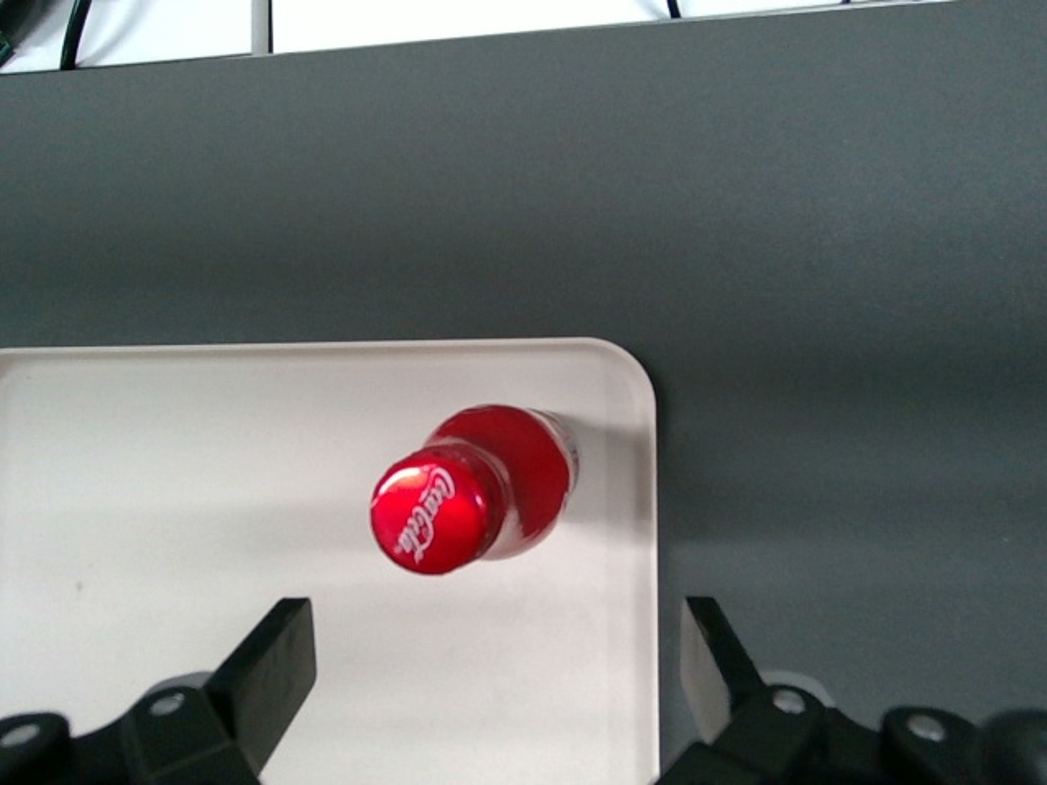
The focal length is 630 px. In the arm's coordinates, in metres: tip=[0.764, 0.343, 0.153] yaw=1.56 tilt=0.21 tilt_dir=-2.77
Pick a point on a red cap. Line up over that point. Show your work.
Red cap: at (437, 506)
Going straight down, the gripper lands at: (541, 521)
Error right in the image ≈ -0.013 m
Error up in the image ≈ 0.026 m
Image right, in the arm's axes = (cos(yaw), sin(yaw)) = (cos(1.56), sin(1.56)) = (0.011, 1.000)
Image up, in the arm's axes = (-sin(yaw), cos(yaw)) = (-1.000, 0.011)
Move = error right · image right + error up · image up = -0.013 · (0.011, 1.000) + 0.026 · (-1.000, 0.011) = (-0.026, -0.013) m
Goal = tip + move = (0.764, 0.343) + (-0.026, -0.013) = (0.738, 0.330) m
Distance to move = √((-0.026)² + (-0.013)²) = 0.029 m
Already lined up (within 0.02 m)? 0.029 ≥ 0.02, so no
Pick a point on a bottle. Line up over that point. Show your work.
Bottle: at (485, 489)
Going straight down, the gripper lands at: (541, 521)
Error right in the image ≈ -0.001 m
Error up in the image ≈ 0.029 m
Image right, in the arm's axes = (cos(yaw), sin(yaw)) = (cos(1.56), sin(1.56)) = (0.011, 1.000)
Image up, in the arm's axes = (-sin(yaw), cos(yaw)) = (-1.000, 0.011)
Move = error right · image right + error up · image up = -0.001 · (0.011, 1.000) + 0.029 · (-1.000, 0.011) = (-0.029, -0.001) m
Goal = tip + move = (0.764, 0.343) + (-0.029, -0.001) = (0.735, 0.342) m
Distance to move = √((-0.029)² + (-0.001)²) = 0.029 m
Already lined up (within 0.02 m)? 0.029 ≥ 0.02, so no
